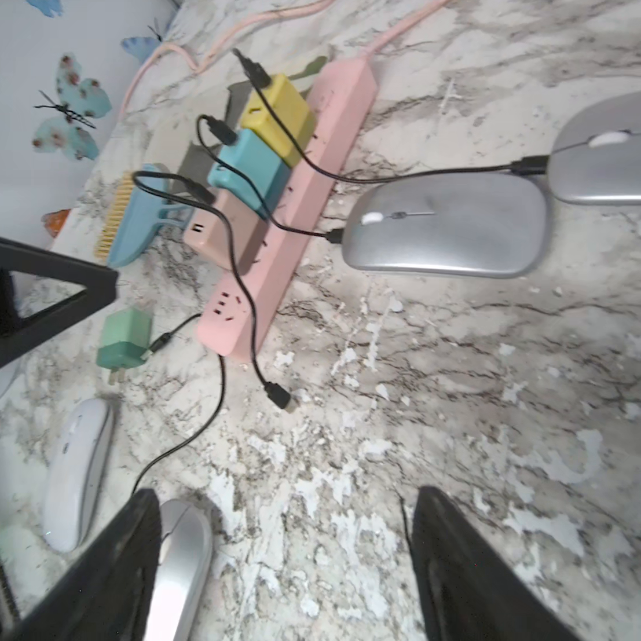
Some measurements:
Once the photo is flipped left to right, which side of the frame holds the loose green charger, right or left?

Right

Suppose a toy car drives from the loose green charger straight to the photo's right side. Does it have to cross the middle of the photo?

Yes

